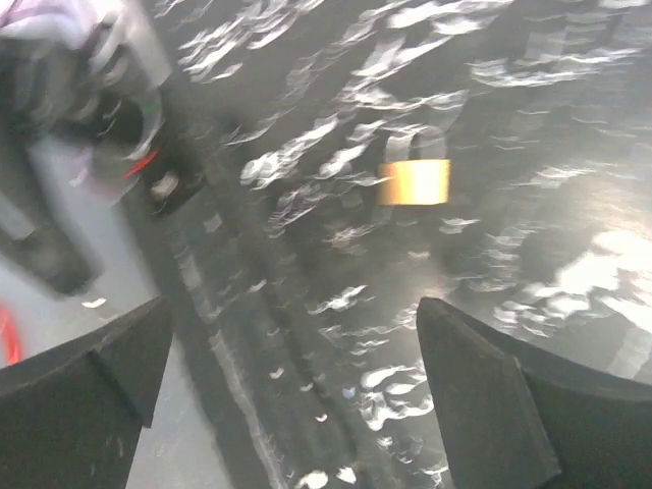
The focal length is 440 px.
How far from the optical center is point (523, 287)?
0.29 meters

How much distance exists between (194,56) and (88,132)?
13.2cm

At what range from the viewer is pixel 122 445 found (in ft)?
0.34

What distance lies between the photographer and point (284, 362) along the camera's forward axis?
0.37 meters

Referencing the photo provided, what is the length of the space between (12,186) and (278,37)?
1.007 ft

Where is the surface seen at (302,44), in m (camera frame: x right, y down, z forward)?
(-0.021, -0.169, 0.372)

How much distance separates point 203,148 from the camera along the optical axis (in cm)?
41.7

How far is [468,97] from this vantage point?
0.31 m

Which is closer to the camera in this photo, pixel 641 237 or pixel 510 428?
pixel 510 428

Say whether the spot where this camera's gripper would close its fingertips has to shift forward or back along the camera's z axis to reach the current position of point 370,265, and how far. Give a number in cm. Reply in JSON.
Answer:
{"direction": "forward", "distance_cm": 19.2}

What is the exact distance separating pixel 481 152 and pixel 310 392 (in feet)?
0.74

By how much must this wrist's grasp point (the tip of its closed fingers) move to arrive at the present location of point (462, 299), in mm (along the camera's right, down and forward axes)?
(104, 17, 162)

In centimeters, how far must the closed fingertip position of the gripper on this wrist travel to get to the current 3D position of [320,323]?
21.5

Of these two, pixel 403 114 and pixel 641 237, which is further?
pixel 403 114

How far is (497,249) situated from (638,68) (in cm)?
13.2

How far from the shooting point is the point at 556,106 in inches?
11.40

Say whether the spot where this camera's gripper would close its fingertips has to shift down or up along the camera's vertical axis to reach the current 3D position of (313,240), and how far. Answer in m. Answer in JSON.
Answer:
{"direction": "up", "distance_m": 0.023}

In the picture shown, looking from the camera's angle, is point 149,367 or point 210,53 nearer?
point 149,367

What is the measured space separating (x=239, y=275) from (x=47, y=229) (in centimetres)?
25.9

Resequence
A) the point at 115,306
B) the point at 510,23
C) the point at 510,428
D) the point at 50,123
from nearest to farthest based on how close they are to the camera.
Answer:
1. the point at 510,428
2. the point at 510,23
3. the point at 50,123
4. the point at 115,306

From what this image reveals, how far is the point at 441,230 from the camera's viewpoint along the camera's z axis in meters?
0.32

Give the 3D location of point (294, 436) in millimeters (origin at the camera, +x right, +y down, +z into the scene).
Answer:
(-26, 161, 367)

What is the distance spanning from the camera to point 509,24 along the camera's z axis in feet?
0.99

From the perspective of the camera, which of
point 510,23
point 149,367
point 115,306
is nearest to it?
point 149,367

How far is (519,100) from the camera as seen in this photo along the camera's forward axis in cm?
29.9

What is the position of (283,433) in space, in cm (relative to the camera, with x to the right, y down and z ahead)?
(-3.6, 16.1, 37.1)
